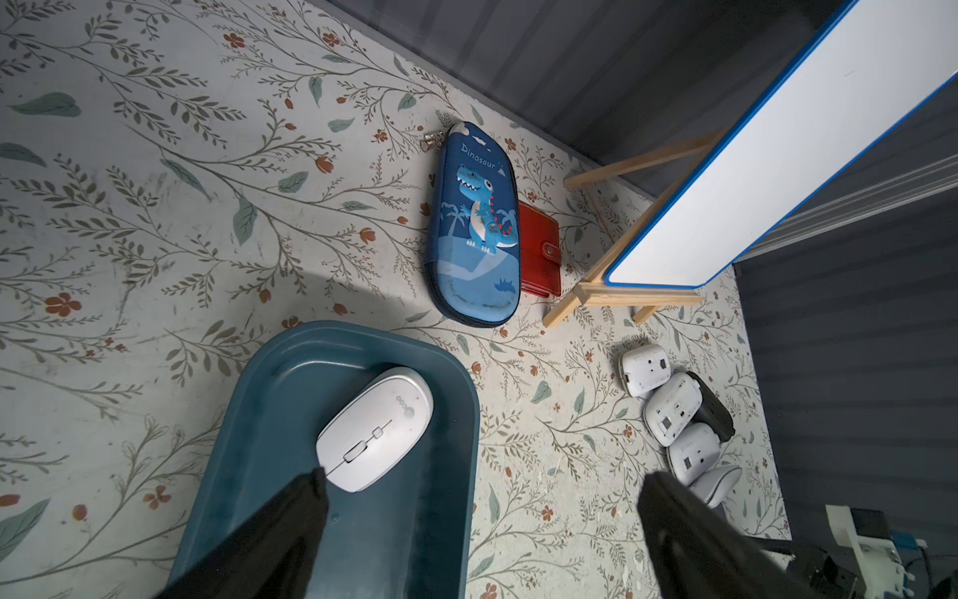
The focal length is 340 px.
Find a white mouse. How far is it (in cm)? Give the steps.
Location: (374, 429)
Edge pixels: (349, 401), (403, 457)
Size in the image = √((403 − 349)² + (457 − 401)²) = 78 px
Real size ≈ 5.8 cm
Depth = focal length × real size ÷ size in the image = 340 × 5.8 ÷ 78 = 25.3 cm
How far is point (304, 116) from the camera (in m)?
0.33
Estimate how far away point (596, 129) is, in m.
0.54
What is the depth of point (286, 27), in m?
0.34
